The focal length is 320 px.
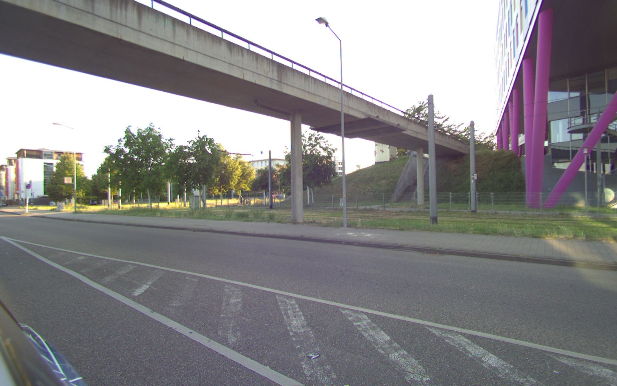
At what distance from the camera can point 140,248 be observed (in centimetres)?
973

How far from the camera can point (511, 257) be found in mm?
7815

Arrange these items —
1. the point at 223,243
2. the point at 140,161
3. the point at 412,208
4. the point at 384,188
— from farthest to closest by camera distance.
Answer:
the point at 384,188 > the point at 140,161 > the point at 412,208 > the point at 223,243

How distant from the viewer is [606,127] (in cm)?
2279

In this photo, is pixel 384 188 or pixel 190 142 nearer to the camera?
pixel 190 142

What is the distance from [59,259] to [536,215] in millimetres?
23014

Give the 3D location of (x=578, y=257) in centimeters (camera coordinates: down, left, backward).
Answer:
(148, -635, -740)

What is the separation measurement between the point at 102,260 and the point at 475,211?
21.4m

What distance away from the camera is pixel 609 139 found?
27317 millimetres

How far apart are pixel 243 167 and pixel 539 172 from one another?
4734 cm

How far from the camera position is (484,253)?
8.18m

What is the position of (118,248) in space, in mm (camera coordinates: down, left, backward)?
(1661, 5593, -9666)

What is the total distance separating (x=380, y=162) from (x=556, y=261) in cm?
4027

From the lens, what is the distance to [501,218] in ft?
64.6

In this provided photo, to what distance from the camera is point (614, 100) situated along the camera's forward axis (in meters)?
22.4

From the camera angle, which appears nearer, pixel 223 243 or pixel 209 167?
pixel 223 243

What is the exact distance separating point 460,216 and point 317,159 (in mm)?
16258

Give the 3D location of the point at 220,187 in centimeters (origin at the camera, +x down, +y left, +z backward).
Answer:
(-82, 1418, -5473)

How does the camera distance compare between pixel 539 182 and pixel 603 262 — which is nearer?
pixel 603 262

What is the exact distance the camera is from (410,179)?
42.2 meters

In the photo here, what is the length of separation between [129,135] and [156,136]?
8.85 ft

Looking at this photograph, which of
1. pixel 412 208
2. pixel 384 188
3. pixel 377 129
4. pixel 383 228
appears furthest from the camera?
pixel 384 188

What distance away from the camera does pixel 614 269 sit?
6.69 m
